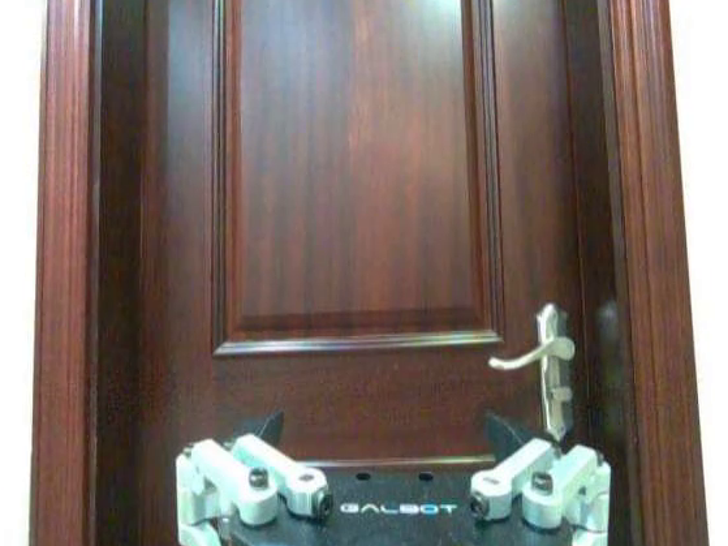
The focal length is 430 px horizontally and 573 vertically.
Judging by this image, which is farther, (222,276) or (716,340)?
(222,276)

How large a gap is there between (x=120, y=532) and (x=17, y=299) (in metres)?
0.286

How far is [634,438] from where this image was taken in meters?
0.513

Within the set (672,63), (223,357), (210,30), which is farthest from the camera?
(210,30)

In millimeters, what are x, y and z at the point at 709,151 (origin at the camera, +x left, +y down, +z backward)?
(-445, -117, -540)

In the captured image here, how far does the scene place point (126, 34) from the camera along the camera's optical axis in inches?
26.01

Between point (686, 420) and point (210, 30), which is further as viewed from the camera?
point (210, 30)

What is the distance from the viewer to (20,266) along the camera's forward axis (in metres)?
0.589

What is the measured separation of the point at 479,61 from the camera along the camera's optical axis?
2.206 ft

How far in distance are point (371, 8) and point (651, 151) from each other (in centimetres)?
44.1

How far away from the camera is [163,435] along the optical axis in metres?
0.650

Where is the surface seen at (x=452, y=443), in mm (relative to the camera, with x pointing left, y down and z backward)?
(-133, 191, -625)

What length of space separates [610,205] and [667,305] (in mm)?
117

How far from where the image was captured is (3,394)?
1.874 ft

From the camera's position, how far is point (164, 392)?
656 millimetres

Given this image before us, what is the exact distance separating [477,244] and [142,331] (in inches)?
20.99

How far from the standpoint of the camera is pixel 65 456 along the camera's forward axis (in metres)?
0.545

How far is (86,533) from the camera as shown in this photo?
1.783 feet

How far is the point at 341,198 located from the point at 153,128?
327 mm

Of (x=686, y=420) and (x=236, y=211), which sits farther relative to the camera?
(x=236, y=211)

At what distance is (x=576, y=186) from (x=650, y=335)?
0.200 metres

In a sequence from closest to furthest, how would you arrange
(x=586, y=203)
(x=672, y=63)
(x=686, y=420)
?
(x=686, y=420)
(x=672, y=63)
(x=586, y=203)

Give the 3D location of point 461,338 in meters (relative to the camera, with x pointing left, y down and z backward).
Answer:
(-0.149, 0.074, -0.637)
